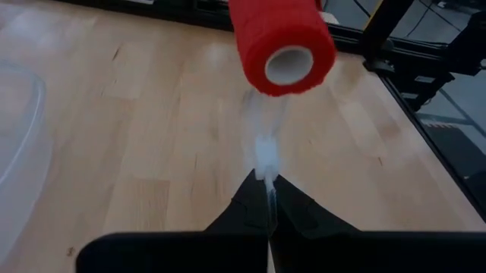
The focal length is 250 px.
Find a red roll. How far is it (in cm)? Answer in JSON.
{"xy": [284, 40], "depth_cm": 9.6}
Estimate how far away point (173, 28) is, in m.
0.383
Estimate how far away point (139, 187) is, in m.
0.203
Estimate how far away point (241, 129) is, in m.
0.274
